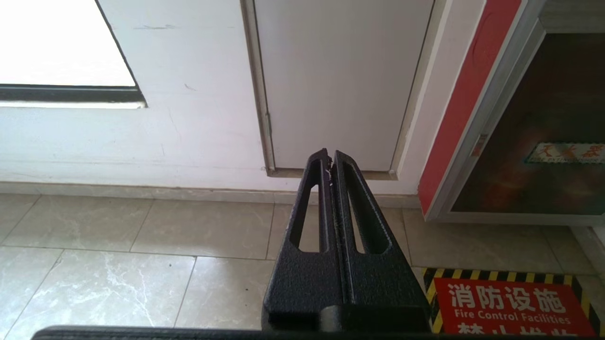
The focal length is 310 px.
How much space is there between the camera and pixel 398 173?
51.08 inches

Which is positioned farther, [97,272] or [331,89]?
[97,272]

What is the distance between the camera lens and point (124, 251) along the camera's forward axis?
1.31m

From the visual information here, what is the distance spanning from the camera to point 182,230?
4.536ft

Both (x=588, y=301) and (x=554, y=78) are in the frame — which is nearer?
(x=554, y=78)

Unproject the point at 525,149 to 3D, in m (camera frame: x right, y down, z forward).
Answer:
(0.677, -0.069, 0.929)

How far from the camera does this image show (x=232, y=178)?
138.0 cm

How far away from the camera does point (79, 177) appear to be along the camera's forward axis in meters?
1.45

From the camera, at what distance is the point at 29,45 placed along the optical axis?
107.3cm

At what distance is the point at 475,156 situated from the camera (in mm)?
953

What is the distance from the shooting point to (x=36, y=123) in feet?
4.03

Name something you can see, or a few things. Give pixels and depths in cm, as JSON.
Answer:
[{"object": "hazard-striped red floor sign", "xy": [510, 307], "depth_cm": 111.1}]

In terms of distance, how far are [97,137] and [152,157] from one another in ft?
0.73

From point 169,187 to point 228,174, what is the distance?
1.059ft

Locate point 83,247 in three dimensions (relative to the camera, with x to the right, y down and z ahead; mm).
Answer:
(-960, 328, 1336)

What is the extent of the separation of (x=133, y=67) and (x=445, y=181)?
1.12 meters

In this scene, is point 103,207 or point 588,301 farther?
point 103,207

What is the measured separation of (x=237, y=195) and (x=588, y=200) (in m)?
1.37
